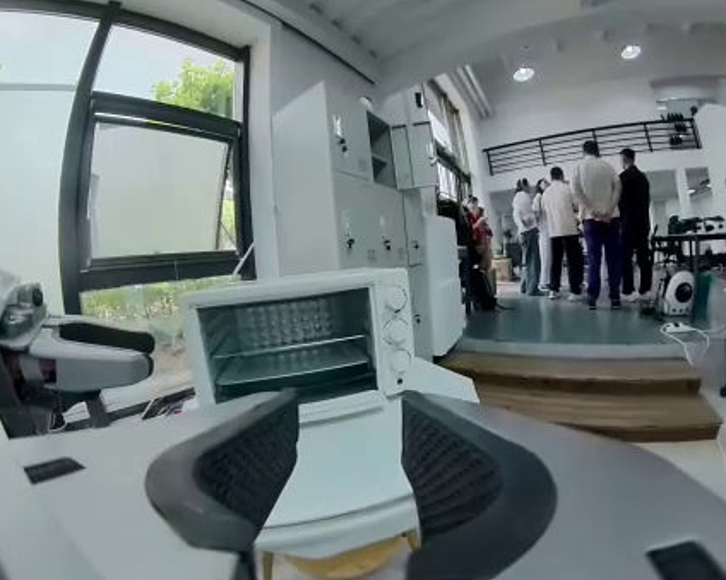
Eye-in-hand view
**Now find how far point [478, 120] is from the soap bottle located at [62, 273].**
Not found

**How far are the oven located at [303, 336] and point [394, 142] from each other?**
4.2ft

